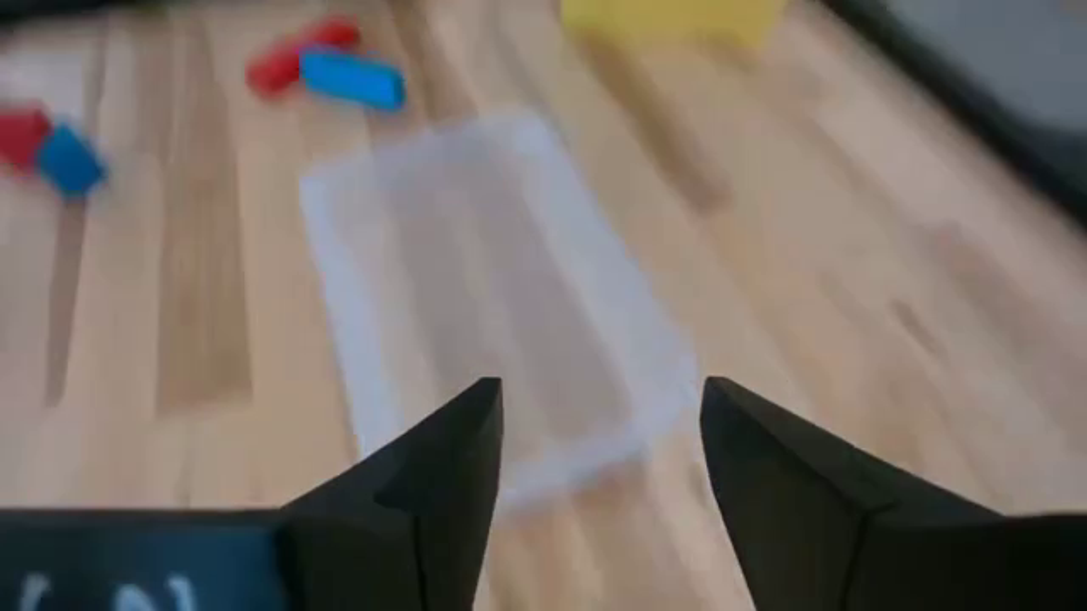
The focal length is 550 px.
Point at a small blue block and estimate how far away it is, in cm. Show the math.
Pixel: (357, 78)
Opposite edges: (347, 99), (358, 58)
Apparent size = sqrt((358 - 347)^2 + (99 - 58)^2) = 42 px
Physical size: about 3.1 cm
Distance = focal length * physical size / apparent size = 550 * 3.1 / 42 = 40.6 cm
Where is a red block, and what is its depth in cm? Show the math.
Pixel: (24, 121)
Opposite edges: (26, 107), (26, 170)
Apparent size = 170 - 107 = 63 px
Physical size: about 4.3 cm
Distance = focal length * physical size / apparent size = 550 * 4.3 / 63 = 37.5 cm
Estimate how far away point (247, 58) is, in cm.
45.0
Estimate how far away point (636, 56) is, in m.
0.440
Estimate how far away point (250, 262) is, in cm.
33.0
